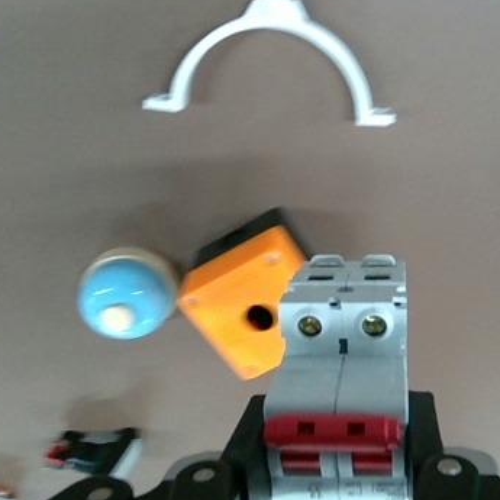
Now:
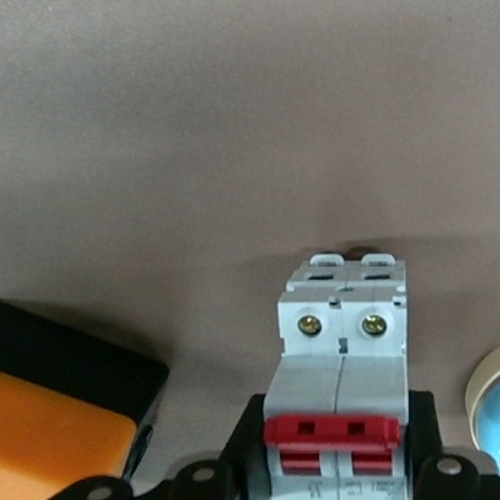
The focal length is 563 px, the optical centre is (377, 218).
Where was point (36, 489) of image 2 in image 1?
out of view
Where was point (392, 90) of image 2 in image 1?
[20, 116]
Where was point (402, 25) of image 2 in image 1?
[21, 85]
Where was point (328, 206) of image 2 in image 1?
out of view
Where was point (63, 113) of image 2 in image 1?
out of view
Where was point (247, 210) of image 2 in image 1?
out of view
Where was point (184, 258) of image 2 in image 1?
out of view
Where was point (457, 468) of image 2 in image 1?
on the gripper
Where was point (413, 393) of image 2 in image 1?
on the gripper
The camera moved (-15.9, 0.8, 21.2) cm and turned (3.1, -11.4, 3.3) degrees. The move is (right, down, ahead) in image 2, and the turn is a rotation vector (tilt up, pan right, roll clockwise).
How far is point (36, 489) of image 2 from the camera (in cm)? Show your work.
Match in image 1: out of view, so can't triangulate
Depth ≈ 16.5 cm
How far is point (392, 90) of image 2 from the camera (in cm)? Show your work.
Match in image 1: (20, 116)
Lens distortion: small
Corrected for the turn = (20, 116) rotated by (-3.1, 11.4, -3.3) degrees = (159, 171)
Shift in x = 159 - 392 = -233 px
Pixels from centre = 159 - 377 = -218 px
Depth = (focal length · move right - pixels from centre · move ahead) / shift = (563 · (-15.9) - (-218) · 21.2) / (-233) = (-8951.7 - (-4621.6)) / (-233) = -4330.1 / (-233) = 18.6 cm
